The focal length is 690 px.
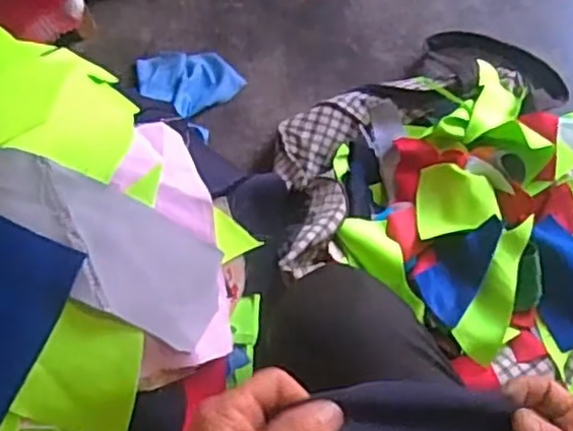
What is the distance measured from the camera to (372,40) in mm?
1065

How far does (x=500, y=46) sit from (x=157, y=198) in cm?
77.1

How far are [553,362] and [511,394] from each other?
0.44 metres

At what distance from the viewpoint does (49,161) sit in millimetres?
444

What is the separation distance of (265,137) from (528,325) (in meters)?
0.44

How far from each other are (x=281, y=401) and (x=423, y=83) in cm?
67.8

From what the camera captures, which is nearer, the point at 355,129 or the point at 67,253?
the point at 67,253

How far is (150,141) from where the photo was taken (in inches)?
18.89

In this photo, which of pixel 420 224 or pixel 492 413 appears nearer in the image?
pixel 492 413

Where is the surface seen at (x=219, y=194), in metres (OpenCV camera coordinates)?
(-0.046, -0.015, 0.484)

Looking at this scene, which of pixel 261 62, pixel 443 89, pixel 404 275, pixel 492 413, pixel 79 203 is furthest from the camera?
pixel 261 62

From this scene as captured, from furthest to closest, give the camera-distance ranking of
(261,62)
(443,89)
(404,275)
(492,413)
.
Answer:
1. (261,62)
2. (443,89)
3. (404,275)
4. (492,413)

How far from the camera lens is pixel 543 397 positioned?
0.43m

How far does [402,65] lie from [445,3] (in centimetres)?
13.4

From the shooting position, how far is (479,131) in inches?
35.65

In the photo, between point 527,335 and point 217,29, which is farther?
point 217,29

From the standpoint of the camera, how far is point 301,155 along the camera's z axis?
0.93 meters

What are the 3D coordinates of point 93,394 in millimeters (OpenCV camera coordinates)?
(-118, 110, 429)

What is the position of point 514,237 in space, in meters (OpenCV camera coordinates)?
(0.269, 0.026, 0.804)

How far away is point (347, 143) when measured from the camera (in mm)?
942

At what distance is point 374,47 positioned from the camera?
41.75 inches

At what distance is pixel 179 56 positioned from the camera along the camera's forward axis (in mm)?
1051

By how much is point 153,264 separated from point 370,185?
0.52 m
